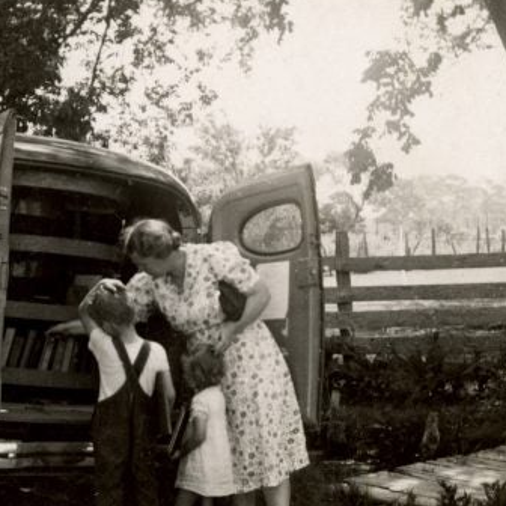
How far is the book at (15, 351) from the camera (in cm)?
566.0
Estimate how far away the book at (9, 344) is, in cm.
560.2
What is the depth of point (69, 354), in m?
5.68
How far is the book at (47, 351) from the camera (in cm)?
566.0
